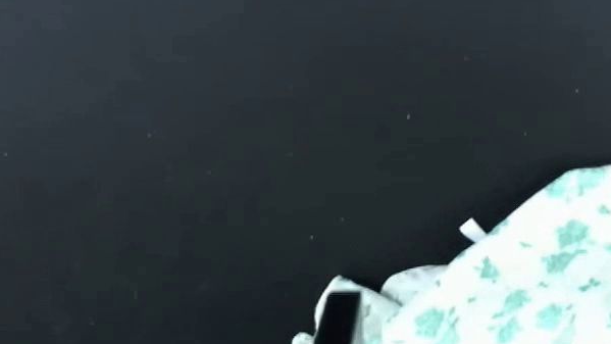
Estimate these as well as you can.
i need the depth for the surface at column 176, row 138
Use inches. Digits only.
13.4
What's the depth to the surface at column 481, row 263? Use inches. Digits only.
12.2
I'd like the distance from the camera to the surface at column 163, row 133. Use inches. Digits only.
13.4
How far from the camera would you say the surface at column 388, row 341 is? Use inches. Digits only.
12.2
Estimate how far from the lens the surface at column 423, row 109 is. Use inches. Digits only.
12.4
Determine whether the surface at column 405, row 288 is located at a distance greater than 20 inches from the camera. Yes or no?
no
